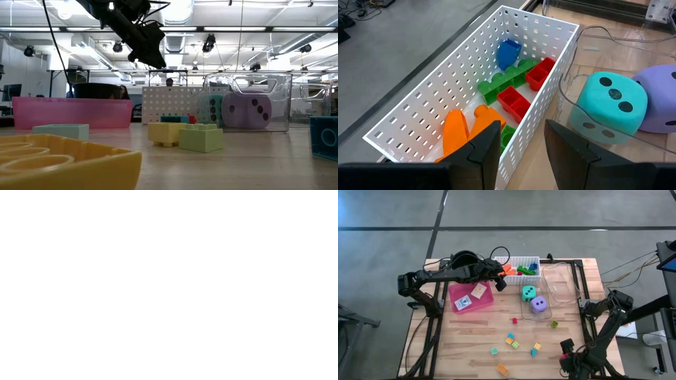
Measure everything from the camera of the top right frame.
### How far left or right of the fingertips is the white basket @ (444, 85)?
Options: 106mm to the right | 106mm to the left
106mm to the left

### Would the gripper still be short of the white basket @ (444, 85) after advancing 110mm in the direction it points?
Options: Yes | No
Yes

